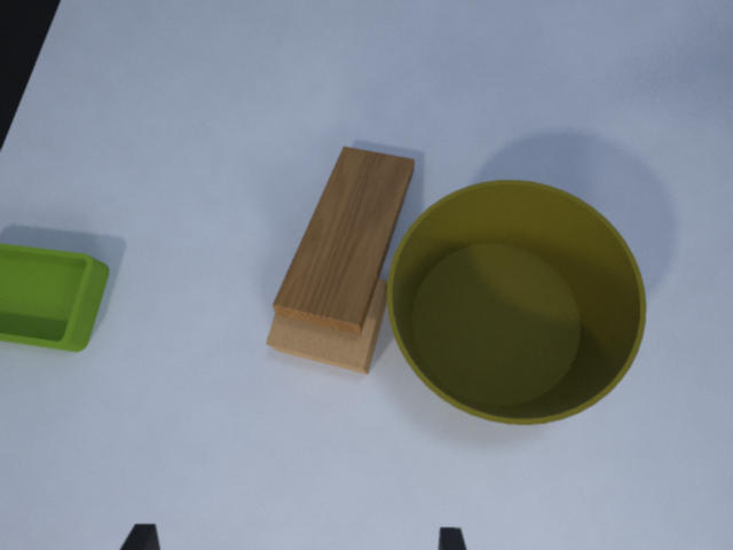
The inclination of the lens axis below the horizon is 72 degrees.
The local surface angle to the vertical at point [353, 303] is 72 degrees.
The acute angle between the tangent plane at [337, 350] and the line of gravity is 90 degrees.
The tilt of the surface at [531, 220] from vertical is 9 degrees.
